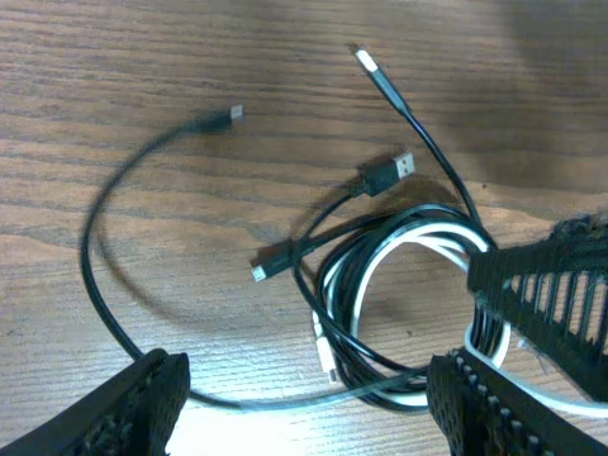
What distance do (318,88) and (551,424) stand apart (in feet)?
0.710

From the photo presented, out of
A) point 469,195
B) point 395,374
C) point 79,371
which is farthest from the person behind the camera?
point 469,195

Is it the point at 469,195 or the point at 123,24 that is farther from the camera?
the point at 469,195

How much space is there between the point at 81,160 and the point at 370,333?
7.21 inches

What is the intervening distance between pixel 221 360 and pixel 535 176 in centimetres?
22.7

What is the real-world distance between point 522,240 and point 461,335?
7.4 centimetres

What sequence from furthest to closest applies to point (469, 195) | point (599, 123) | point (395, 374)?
point (599, 123) > point (469, 195) > point (395, 374)

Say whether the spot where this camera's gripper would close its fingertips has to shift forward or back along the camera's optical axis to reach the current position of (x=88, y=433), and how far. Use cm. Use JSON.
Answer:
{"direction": "back", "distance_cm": 3.5}

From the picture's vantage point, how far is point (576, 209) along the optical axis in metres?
0.271

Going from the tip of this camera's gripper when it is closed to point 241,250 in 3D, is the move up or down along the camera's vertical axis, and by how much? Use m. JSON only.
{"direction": "up", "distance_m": 0.022}

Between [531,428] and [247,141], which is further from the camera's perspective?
[247,141]

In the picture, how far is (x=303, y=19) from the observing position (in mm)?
245

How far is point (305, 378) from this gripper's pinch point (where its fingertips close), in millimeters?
141

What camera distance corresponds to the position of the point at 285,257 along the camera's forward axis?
0.229 meters

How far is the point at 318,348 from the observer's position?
230 mm

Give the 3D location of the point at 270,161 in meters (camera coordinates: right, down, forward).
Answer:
(-0.019, -0.038, 0.234)

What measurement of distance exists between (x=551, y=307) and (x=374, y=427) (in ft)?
0.469

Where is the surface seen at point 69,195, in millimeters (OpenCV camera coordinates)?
(-121, -17, 212)

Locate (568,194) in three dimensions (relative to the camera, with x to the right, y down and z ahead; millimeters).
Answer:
(177, -23, 271)

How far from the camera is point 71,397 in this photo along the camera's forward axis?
205 millimetres

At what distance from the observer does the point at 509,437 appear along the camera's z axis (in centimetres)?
6.0

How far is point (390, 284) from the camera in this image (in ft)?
0.793

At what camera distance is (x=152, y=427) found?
7.3 cm

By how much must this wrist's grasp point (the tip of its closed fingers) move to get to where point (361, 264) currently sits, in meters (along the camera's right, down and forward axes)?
(0.031, -0.014, 0.133)

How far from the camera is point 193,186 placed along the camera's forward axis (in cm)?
22.5

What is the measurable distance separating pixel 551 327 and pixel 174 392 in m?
0.112

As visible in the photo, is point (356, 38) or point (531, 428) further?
point (356, 38)
